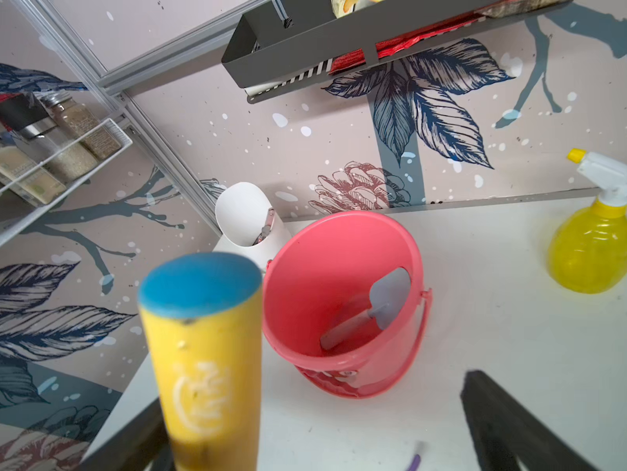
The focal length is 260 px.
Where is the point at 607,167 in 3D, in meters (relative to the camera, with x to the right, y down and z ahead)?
(0.332, -0.071, 0.266)

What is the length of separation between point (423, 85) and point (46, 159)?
25.50 inches

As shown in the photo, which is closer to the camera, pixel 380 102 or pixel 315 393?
pixel 315 393

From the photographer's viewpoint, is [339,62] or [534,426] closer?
[534,426]

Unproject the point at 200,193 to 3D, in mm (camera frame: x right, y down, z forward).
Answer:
(-332, -117, 819)

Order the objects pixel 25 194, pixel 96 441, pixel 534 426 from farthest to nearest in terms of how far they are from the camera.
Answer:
1. pixel 96 441
2. pixel 25 194
3. pixel 534 426

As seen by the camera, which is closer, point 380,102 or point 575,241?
point 575,241

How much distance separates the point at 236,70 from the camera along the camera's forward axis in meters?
0.362

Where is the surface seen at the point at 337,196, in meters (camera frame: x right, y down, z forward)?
(0.068, -0.096, 0.696)

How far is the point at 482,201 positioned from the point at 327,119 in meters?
0.375

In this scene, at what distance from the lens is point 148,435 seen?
0.236ft

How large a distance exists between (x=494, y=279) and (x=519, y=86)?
0.314 m

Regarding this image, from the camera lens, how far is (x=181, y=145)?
72.8 centimetres

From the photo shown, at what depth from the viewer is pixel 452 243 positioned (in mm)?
495

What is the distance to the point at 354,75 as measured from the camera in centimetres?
49.1

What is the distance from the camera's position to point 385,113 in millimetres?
520

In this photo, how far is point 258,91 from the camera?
38.4 cm

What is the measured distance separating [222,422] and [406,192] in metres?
0.628

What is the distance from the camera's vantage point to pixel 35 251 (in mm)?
542

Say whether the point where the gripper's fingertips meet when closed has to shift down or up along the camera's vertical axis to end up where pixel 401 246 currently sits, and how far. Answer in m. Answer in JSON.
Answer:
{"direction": "up", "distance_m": 0.036}

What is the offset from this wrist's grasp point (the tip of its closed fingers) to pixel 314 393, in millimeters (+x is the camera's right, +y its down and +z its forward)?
(-5, 184, 328)

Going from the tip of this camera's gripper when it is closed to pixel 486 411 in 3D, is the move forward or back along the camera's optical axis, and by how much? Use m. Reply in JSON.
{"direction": "back", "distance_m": 0.019}

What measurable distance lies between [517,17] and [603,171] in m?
0.187

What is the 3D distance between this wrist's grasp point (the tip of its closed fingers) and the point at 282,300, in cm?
29.7

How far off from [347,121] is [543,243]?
0.425 m

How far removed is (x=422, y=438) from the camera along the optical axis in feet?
1.090

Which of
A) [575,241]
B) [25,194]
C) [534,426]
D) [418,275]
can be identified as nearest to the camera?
[534,426]
